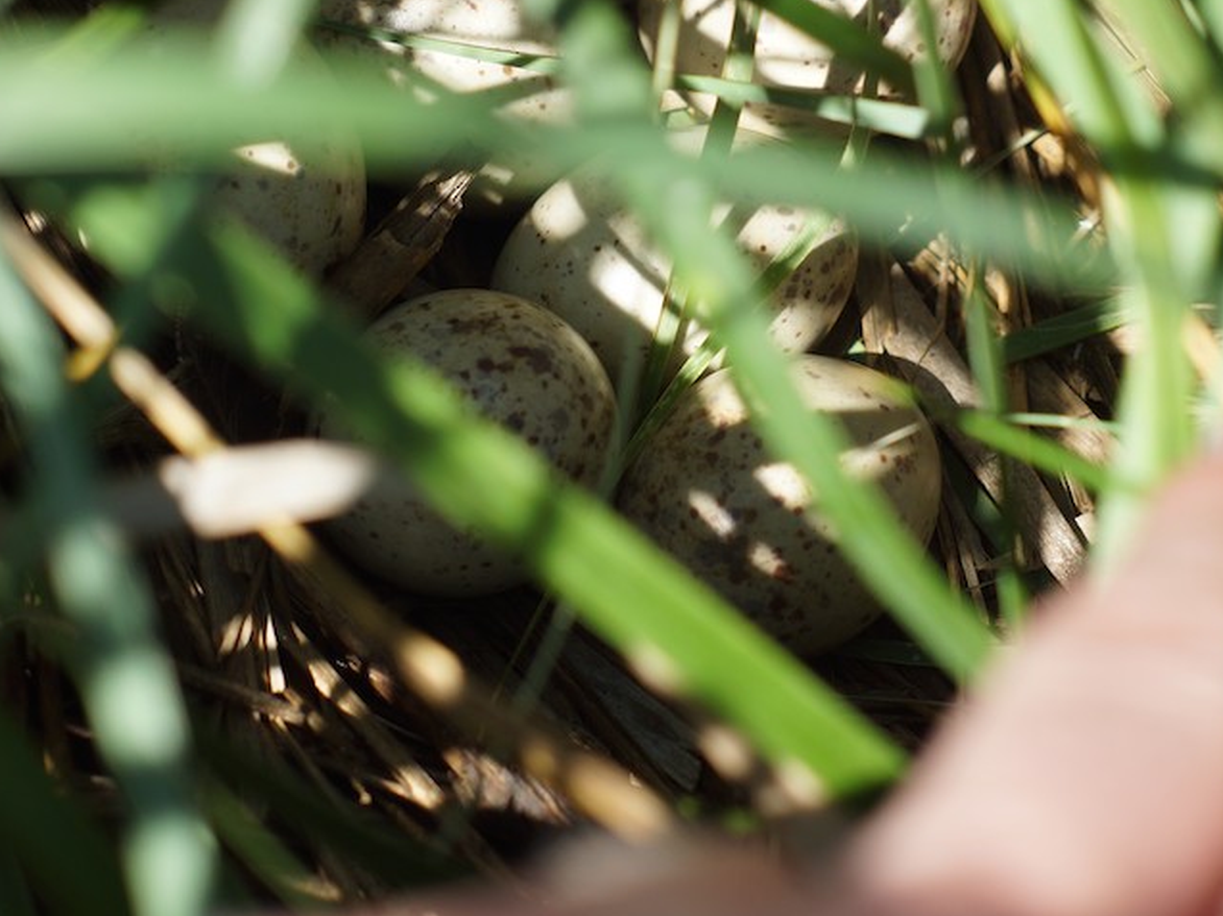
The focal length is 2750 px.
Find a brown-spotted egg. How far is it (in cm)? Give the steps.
Location: (634, 264)
Opposite edges: (502, 260), (855, 273)
Size in pixels = √((855 − 502)² + (273 − 260)²) = 353 px
True size ≈ 4.0 cm
Depth = focal length × true size ÷ size in pixels = 2750 × 4.0 ÷ 353 = 31.2 cm
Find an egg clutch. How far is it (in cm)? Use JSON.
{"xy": [578, 237], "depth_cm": 31.0}
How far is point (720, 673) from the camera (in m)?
0.192
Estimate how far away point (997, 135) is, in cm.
32.7
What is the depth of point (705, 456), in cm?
29.5
